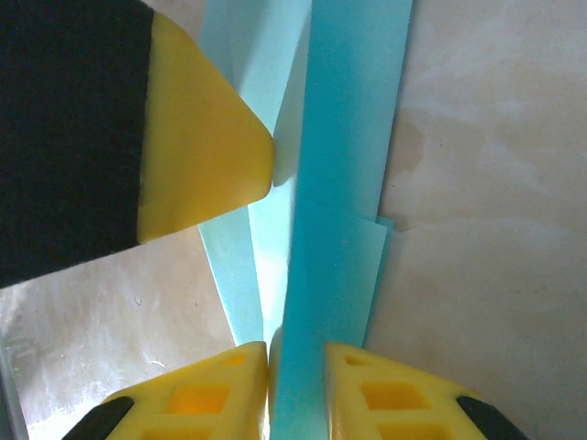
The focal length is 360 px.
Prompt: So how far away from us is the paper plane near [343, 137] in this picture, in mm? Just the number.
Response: 91

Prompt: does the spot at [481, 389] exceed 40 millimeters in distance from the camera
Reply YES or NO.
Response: YES

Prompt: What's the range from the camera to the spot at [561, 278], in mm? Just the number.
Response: 67

